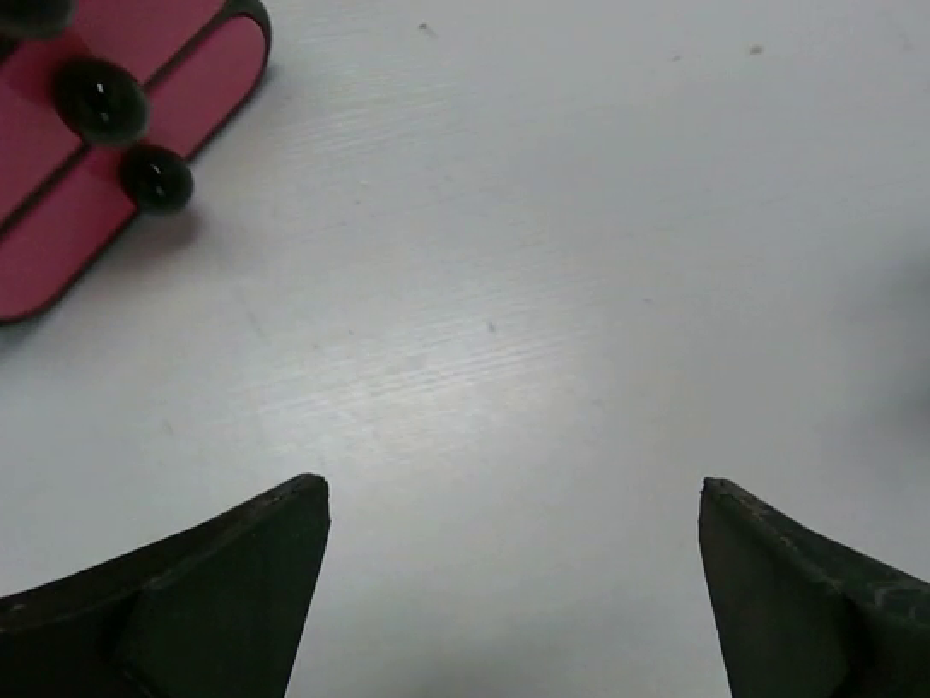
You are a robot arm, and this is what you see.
Right or left: which way to slide the gripper toward the small black knob located at [100, 101]? -> left
